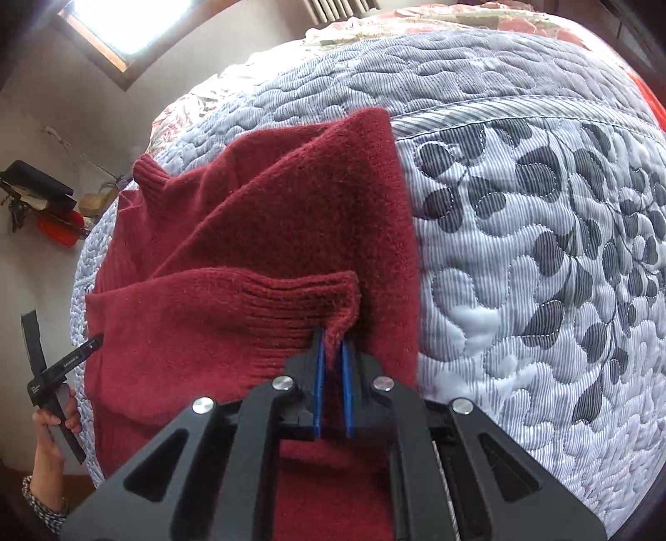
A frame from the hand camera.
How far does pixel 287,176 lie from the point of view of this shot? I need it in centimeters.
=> 11.2 centimetres
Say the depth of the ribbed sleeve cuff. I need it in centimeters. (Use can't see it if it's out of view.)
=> 11.7 centimetres
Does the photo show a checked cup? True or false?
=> false
